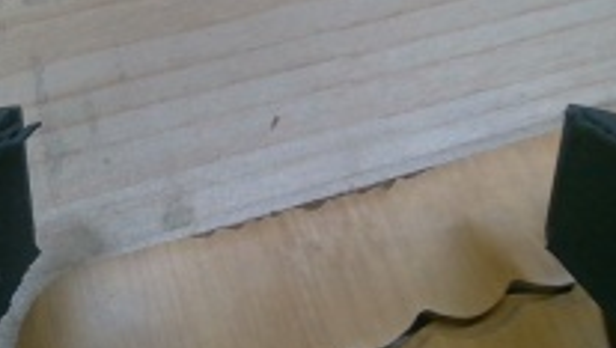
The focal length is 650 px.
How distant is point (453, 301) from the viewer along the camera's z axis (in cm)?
11.0

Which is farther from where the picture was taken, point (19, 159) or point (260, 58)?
point (260, 58)

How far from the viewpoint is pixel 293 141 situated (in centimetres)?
12.6

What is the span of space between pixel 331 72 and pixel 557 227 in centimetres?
5.2

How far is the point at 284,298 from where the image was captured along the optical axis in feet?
0.346

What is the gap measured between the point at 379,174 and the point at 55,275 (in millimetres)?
62

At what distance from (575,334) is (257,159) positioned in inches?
2.36

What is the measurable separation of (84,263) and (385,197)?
5.3 centimetres

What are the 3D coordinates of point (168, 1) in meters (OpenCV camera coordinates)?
(-0.030, -0.037, 0.134)

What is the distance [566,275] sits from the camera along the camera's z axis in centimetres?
11.5

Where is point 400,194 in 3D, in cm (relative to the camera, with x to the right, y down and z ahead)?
(1.5, 0.3, 11.6)

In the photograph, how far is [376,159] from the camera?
0.127 meters

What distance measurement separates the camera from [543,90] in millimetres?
139

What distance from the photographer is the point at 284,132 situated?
12.7cm

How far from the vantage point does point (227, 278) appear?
105mm

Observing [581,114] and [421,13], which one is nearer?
[581,114]

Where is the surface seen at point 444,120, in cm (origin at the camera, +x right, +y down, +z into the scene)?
(2.7, -1.1, 13.3)

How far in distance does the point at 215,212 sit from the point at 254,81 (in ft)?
0.094

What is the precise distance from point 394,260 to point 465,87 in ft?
0.147

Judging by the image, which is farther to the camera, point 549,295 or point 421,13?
point 421,13

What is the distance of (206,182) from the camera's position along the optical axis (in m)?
0.120

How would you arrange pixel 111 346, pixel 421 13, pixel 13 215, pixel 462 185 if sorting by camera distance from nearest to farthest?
pixel 13 215
pixel 111 346
pixel 462 185
pixel 421 13

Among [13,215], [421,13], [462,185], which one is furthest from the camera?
[421,13]
